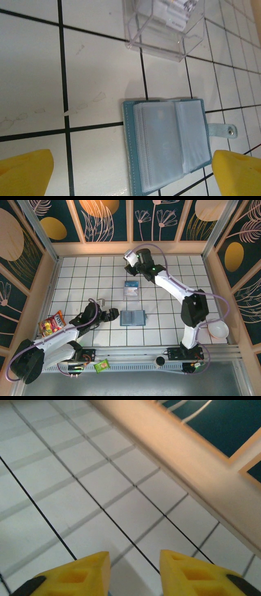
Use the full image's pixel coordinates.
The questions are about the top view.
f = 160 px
Query: Depth estimate for the card holder at [167, 143], please.
Options: 726 millimetres | 378 millimetres | 197 millimetres
Result: 197 millimetres
Query: how much do we shift the wrist sideways to center the fingers on the card holder at [167, 143]
Options: 45 millimetres to the left | 45 millimetres to the right
Result: 45 millimetres to the right
